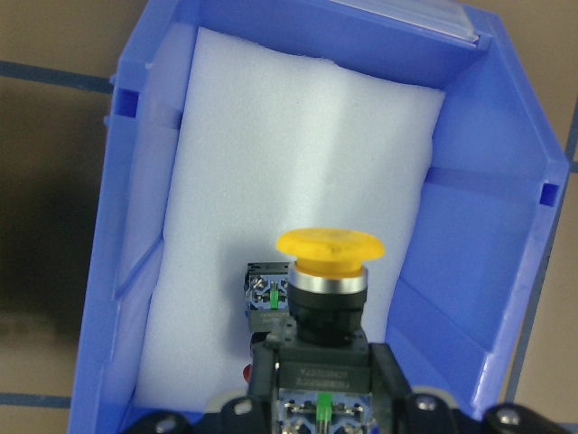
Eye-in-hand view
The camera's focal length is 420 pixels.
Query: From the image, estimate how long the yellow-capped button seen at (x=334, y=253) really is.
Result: 38 millimeters
